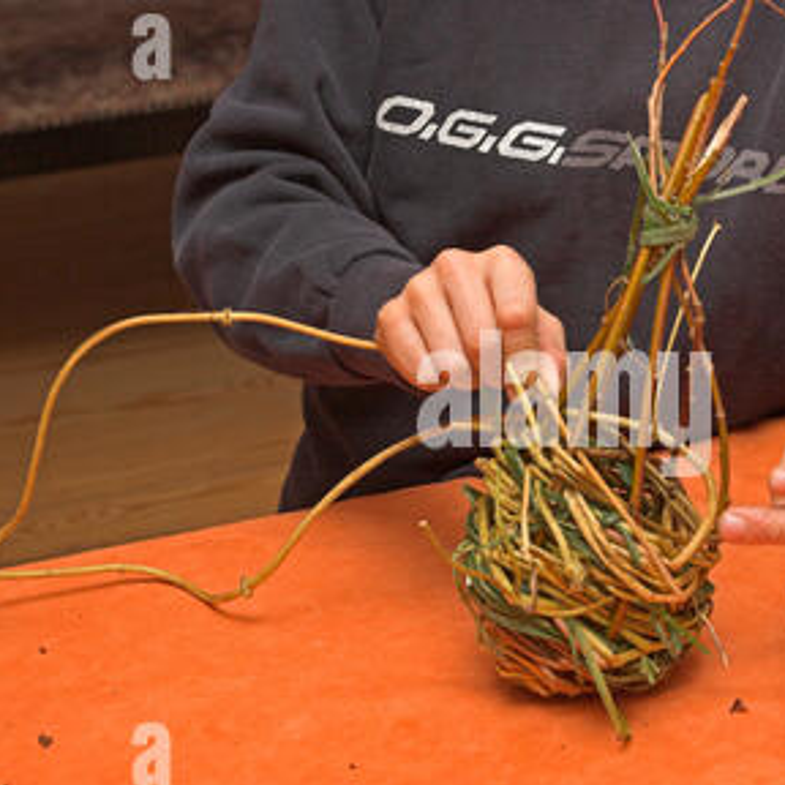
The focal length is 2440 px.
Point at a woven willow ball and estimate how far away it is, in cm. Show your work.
Position in the image: (584, 571)
Endpoints: (481, 470), (677, 660)
Size in the image = √((677 - 481)² + (660 - 470)²) = 273 px
True size ≈ 12.5 cm
Depth = focal length × true size / size in the image = 2440 × 12.5 / 273 = 111.7 cm
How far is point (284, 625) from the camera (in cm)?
125.7
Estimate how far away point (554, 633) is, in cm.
111.9
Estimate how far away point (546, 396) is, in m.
1.114
